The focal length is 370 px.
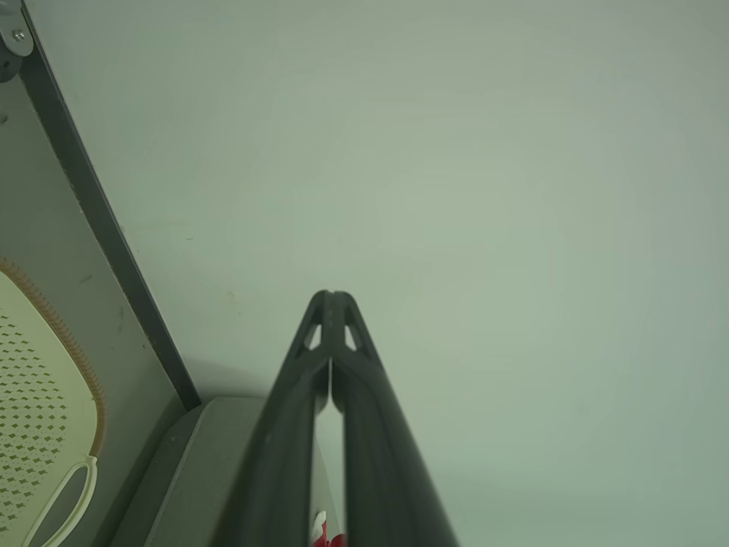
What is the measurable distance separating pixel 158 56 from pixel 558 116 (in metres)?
0.54

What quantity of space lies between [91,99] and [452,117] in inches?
20.41

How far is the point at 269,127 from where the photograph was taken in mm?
520

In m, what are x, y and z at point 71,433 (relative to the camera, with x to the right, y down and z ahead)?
(-0.369, 0.202, 0.408)

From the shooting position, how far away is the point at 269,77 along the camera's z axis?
0.49 metres

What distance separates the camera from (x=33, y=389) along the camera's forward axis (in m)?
0.40

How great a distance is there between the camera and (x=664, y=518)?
1.03 m

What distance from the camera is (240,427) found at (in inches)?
28.38

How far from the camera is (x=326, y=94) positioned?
499mm

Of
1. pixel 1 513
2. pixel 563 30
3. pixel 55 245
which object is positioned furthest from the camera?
pixel 55 245

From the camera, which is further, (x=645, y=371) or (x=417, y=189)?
(x=645, y=371)

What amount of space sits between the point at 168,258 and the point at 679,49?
79.2 centimetres

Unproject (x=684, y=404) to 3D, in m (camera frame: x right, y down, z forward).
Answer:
(0.669, 0.274, 0.779)

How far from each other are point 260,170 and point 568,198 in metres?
0.46

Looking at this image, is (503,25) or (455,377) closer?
(503,25)

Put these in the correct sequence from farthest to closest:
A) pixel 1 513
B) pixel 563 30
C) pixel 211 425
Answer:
1. pixel 211 425
2. pixel 563 30
3. pixel 1 513

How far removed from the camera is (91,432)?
41.2 centimetres

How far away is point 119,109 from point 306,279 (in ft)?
1.27

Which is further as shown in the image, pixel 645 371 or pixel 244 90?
pixel 645 371

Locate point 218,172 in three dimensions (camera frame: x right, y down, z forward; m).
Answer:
(-0.225, -0.156, 0.552)

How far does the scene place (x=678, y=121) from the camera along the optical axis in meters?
0.50

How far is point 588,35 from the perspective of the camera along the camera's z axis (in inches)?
18.17

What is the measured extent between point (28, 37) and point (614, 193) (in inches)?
32.77
